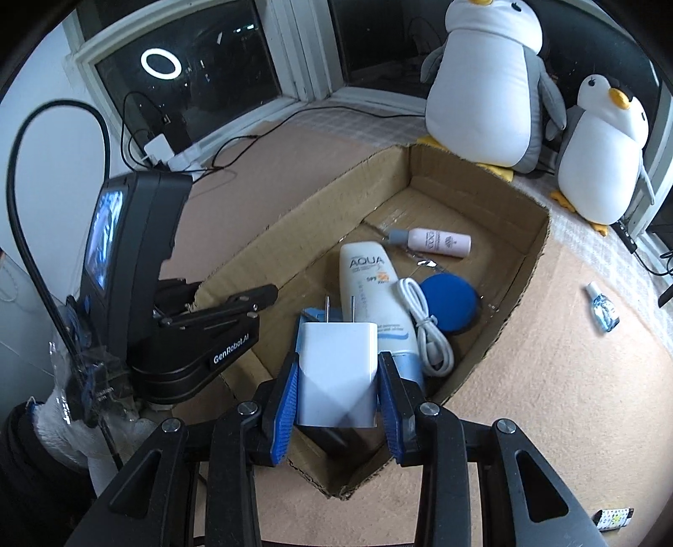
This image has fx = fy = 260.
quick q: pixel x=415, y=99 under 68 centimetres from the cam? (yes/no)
yes

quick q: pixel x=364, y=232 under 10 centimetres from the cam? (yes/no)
no

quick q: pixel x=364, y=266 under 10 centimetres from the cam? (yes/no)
no

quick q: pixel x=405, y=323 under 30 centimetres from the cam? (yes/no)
yes

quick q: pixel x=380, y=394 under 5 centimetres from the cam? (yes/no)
no

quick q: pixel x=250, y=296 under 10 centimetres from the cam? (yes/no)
no

